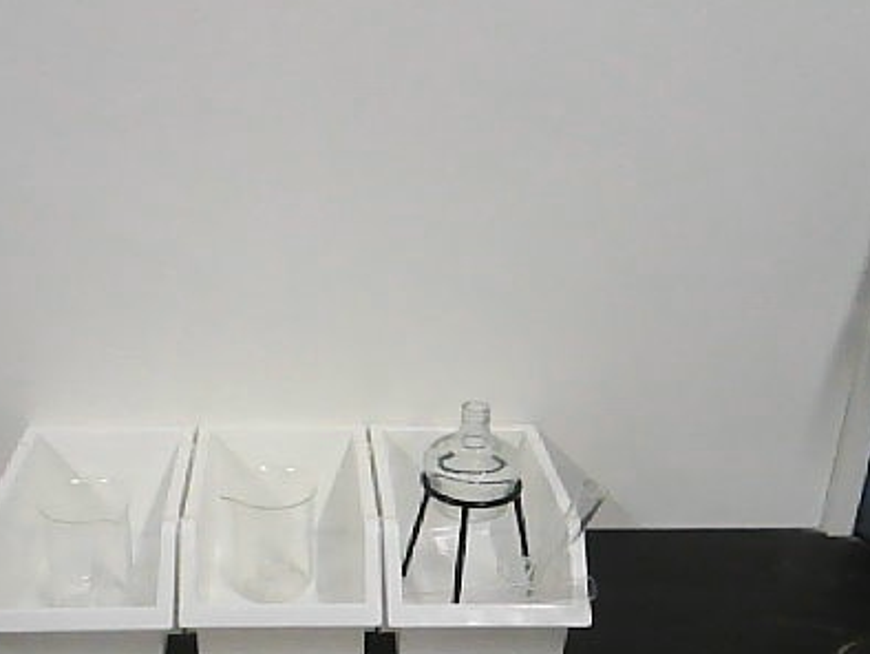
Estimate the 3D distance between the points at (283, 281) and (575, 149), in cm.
27.0
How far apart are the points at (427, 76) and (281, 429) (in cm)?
33.2
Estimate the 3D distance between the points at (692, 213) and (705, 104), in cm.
8.9
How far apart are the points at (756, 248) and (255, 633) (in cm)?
54.9
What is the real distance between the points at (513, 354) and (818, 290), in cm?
27.6
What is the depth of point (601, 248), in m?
0.943
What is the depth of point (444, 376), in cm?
98.7
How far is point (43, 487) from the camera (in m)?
0.989
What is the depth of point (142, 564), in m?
0.986
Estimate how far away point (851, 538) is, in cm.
103.0
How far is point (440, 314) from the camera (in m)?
0.965
